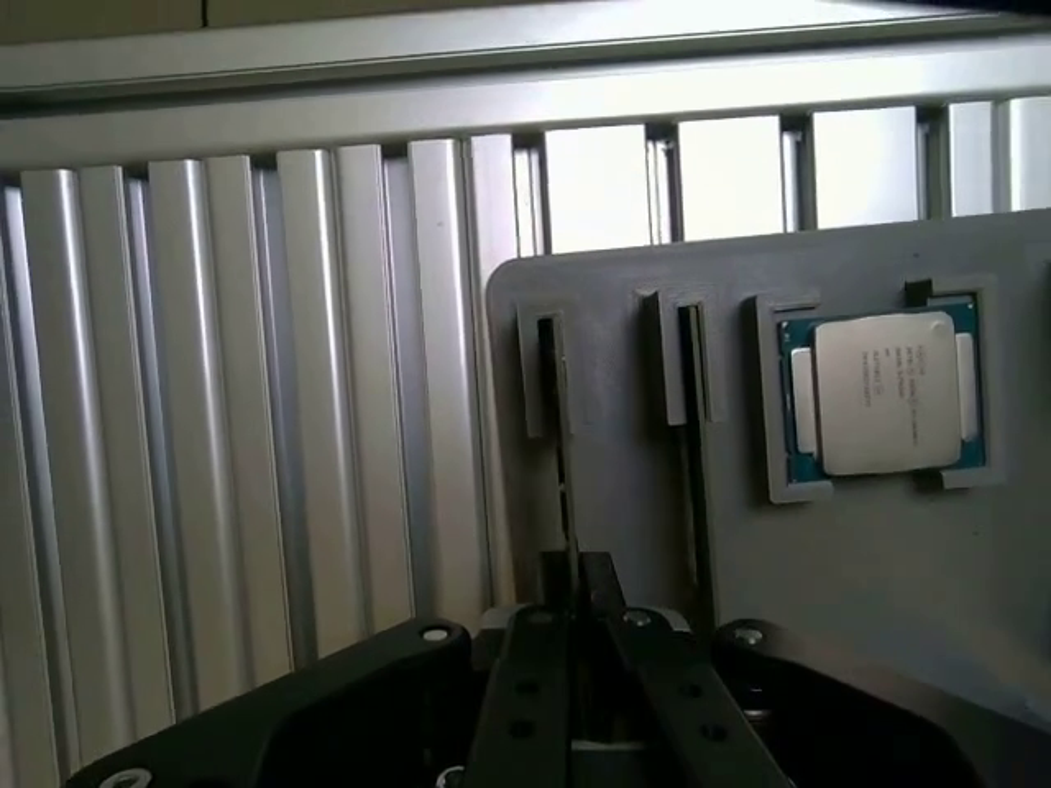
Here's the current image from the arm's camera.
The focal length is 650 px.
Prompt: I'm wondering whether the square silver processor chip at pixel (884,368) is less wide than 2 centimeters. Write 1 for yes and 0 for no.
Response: 0

